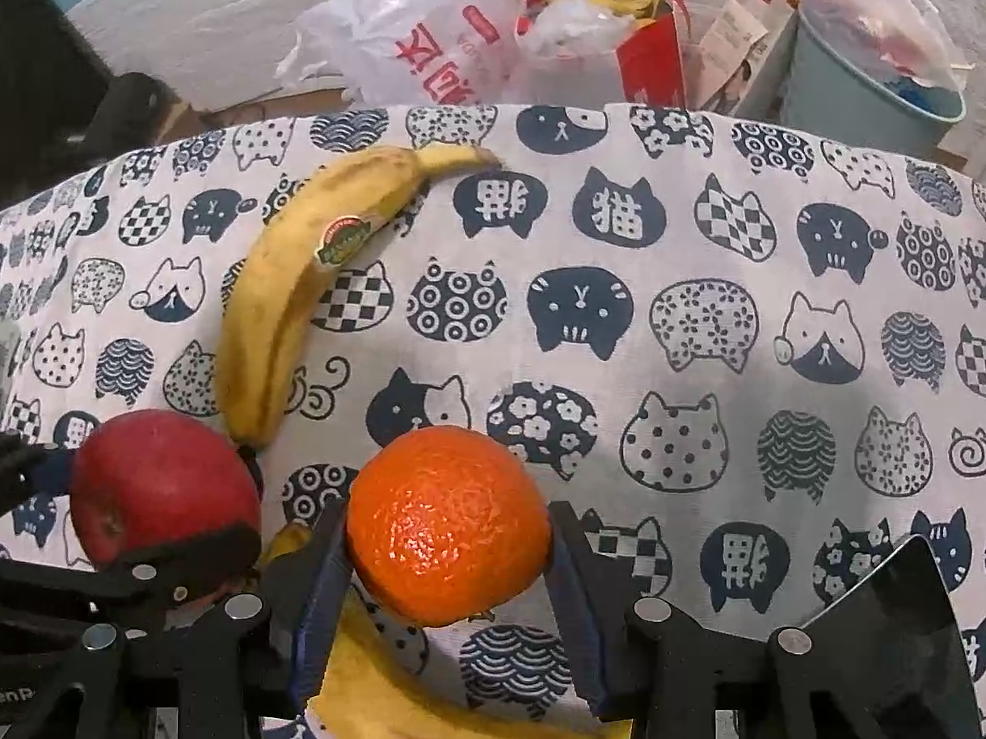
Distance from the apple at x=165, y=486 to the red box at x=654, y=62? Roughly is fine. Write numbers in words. fifty-six centimetres
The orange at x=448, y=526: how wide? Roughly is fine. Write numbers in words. four centimetres
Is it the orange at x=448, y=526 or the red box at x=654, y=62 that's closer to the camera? the orange
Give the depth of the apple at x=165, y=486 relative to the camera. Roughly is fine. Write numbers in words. fourteen centimetres
